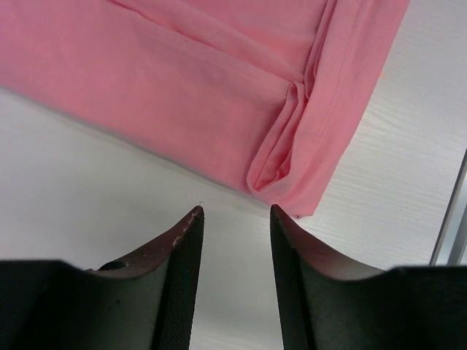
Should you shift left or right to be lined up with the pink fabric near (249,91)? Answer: Right.
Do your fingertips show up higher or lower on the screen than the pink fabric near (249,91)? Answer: Lower.
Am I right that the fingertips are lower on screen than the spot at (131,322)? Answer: No.
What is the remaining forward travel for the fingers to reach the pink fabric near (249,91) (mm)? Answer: ~101 mm.
